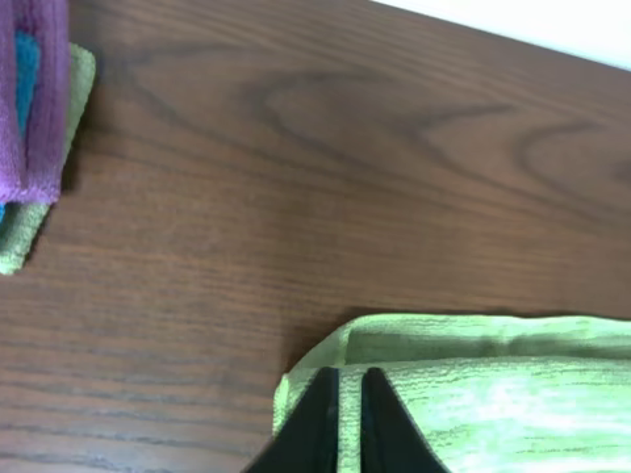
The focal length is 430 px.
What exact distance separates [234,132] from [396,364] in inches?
6.87

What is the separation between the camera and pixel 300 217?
274mm

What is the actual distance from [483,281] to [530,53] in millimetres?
205

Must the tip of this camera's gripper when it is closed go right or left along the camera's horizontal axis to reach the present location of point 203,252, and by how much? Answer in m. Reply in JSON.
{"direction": "left", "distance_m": 0.072}

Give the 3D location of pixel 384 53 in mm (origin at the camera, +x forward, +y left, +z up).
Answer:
(314, -52, 137)

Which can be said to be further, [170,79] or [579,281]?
[579,281]

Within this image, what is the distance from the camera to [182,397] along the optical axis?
0.779 feet

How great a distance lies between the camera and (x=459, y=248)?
0.292 metres

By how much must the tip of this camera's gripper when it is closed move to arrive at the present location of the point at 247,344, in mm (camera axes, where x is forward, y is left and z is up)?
(155, 45, -29)

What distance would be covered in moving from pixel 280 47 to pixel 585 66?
27.0 centimetres

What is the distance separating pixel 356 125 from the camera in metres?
0.296

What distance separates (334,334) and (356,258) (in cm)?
5.1

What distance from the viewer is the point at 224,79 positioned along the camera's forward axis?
0.930 feet

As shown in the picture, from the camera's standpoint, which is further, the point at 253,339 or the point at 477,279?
the point at 477,279

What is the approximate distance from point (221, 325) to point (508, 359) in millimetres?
177

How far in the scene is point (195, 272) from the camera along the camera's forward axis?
0.253m

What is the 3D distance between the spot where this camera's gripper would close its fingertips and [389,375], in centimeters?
15.0

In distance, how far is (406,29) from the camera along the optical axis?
1.061ft

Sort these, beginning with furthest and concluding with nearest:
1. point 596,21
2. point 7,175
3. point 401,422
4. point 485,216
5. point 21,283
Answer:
point 596,21 > point 485,216 > point 21,283 > point 7,175 > point 401,422

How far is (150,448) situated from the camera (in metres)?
0.229

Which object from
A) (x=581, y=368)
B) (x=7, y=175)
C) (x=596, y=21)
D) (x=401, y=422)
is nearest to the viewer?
(x=401, y=422)

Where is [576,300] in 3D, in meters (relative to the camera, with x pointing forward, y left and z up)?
(0.303, -0.195, -0.048)

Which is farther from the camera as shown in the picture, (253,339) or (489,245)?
(489,245)

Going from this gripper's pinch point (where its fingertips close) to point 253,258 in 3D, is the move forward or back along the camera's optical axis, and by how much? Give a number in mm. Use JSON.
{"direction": "forward", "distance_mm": 167}

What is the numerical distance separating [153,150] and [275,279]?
0.107 meters

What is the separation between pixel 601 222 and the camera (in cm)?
32.3

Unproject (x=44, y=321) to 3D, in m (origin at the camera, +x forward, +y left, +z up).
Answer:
(0.233, 0.141, -0.044)
